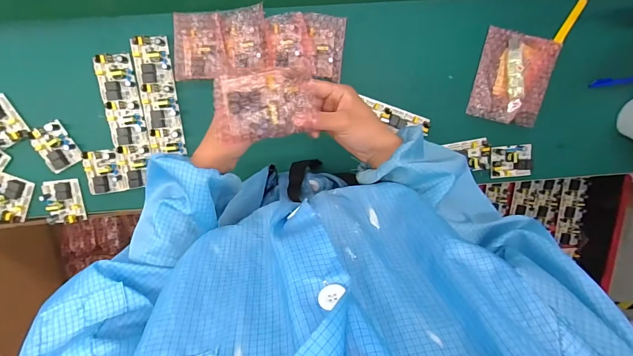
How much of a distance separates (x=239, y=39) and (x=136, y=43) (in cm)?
18.2

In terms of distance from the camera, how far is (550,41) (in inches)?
25.80

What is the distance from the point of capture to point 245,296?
292 mm

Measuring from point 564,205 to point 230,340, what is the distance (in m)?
1.192

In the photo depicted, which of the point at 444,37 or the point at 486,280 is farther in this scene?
the point at 444,37

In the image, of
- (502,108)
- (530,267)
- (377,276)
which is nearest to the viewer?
(377,276)

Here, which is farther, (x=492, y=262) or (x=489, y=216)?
(x=489, y=216)

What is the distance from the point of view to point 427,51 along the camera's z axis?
67.1 cm

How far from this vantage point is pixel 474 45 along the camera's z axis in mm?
661

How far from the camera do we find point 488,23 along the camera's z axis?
65.4 cm

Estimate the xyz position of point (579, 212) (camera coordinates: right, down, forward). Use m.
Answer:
(0.837, 0.109, 1.087)

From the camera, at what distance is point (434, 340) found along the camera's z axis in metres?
0.231

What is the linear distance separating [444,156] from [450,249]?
193mm

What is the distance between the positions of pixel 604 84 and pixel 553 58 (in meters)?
0.144

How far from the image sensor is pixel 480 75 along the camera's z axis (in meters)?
0.665

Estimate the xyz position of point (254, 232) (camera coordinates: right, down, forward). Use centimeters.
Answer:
(-6.8, 6.0, 37.2)

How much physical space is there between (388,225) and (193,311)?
0.198 meters

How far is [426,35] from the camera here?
665mm

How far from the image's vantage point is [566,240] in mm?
1098

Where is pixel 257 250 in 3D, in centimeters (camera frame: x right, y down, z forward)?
(-6.0, 7.4, 35.0)

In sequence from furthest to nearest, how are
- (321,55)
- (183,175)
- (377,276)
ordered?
1. (321,55)
2. (183,175)
3. (377,276)

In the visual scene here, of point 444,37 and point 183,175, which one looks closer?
point 183,175

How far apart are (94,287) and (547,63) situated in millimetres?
815
